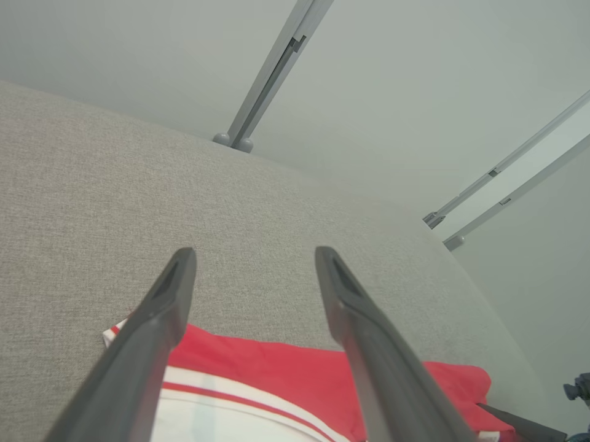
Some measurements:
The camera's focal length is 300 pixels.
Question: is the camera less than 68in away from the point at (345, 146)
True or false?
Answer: True.

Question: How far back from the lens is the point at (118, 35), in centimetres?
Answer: 49.3cm.

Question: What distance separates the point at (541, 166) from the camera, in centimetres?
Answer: 110.9cm.

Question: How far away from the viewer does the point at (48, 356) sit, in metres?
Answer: 0.154m.

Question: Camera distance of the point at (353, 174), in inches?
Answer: 40.6in.

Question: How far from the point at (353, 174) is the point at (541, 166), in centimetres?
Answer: 66.2cm.

